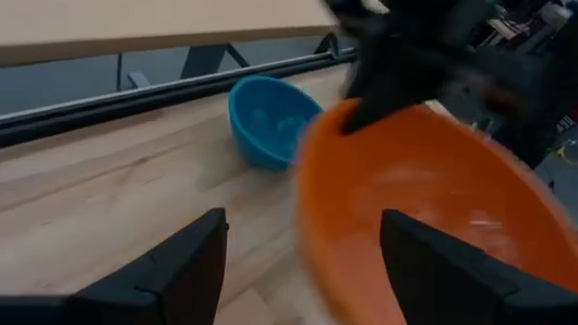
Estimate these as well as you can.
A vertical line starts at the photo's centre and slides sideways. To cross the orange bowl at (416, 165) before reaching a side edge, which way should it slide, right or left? right
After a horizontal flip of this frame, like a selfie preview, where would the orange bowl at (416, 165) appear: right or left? left
